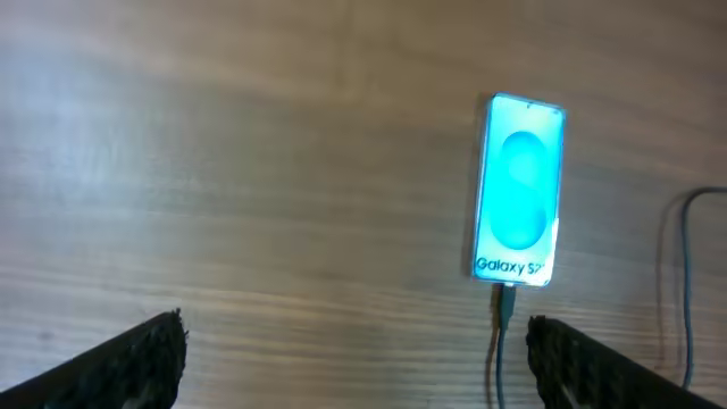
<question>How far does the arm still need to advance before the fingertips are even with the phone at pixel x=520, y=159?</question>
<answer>roughly 206 millimetres</answer>
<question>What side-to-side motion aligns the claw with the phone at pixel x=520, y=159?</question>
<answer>right: 124 millimetres</answer>
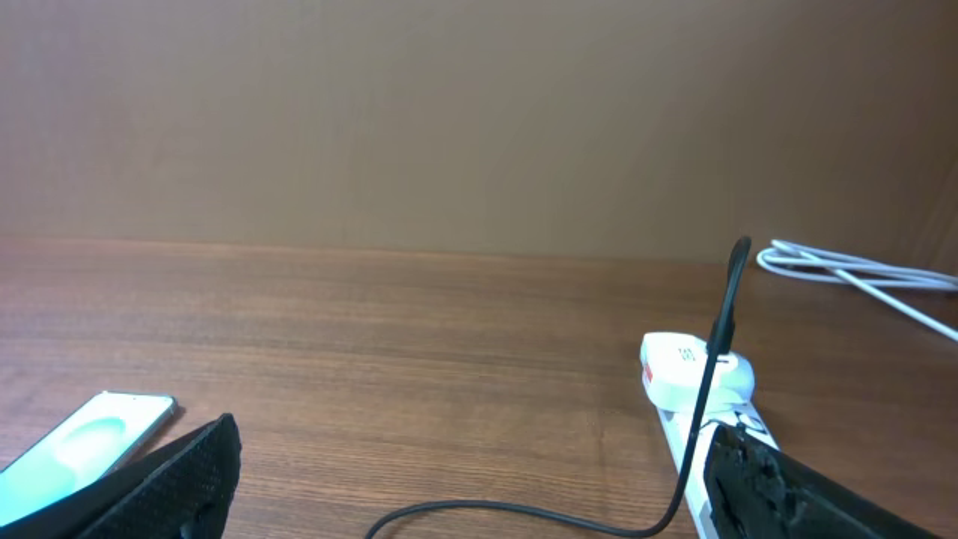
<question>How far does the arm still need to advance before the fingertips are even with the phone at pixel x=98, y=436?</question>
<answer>roughly 180 millimetres</answer>
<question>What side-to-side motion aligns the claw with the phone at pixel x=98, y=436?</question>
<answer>left: 261 millimetres</answer>
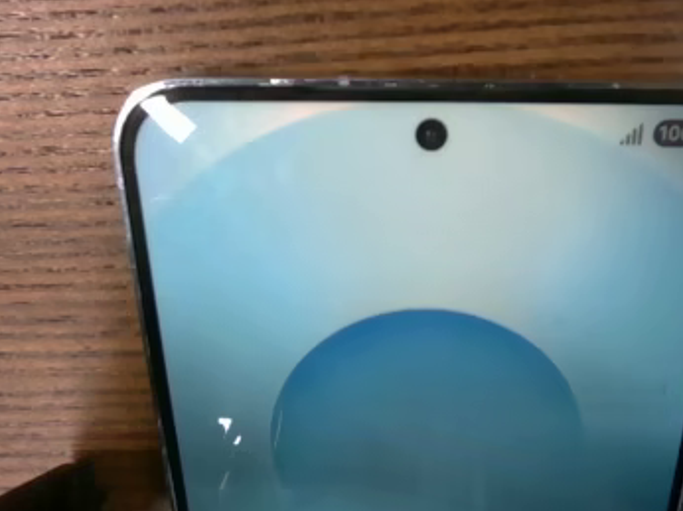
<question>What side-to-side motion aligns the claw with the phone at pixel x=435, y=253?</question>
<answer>right: 4 millimetres</answer>
